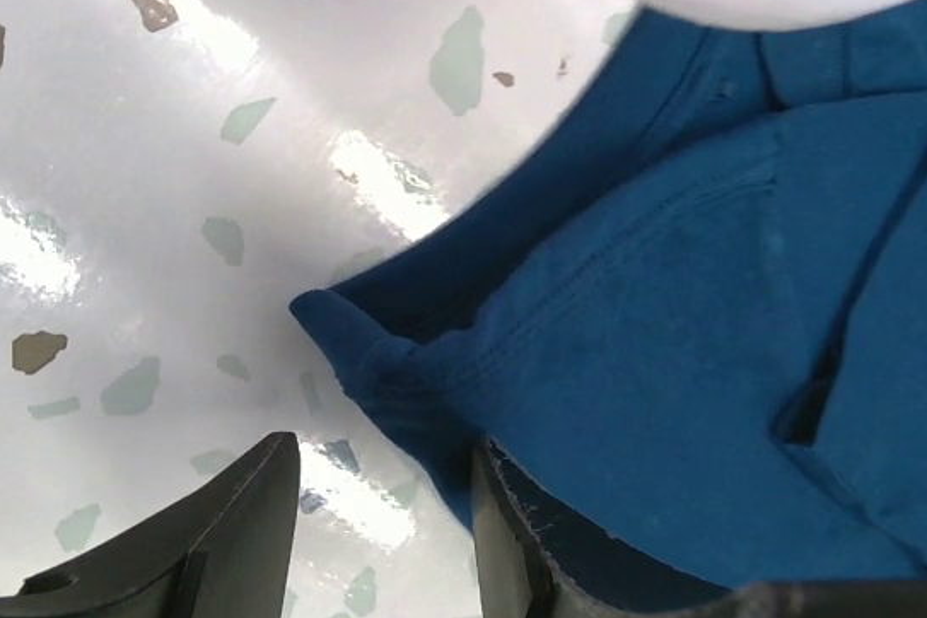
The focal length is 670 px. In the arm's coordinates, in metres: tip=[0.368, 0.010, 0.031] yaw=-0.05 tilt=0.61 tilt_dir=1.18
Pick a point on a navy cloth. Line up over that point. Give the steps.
Navy cloth: at (693, 309)
Spot straight below the gripper: (371, 426)
Error right in the image ~ 0.088 m
Error up in the image ~ 0.024 m
Image right, in the arm's axes = (cos(yaw), sin(yaw)) = (cos(-0.05), sin(-0.05)) = (0.999, -0.050)
Image up, in the arm's axes = (-sin(yaw), cos(yaw)) = (0.050, 0.999)
Move = error right * image right + error up * image up = 0.088 * (0.999, -0.050) + 0.024 * (0.050, 0.999) = (0.089, 0.020) m
New position = tip + move = (0.368, 0.010) + (0.089, 0.020) = (0.457, 0.030) m
Length of the move = sqrt(0.089**2 + 0.020**2) = 0.091 m
Already lined up (within 0.02 m)? 0.091 >= 0.02, so no
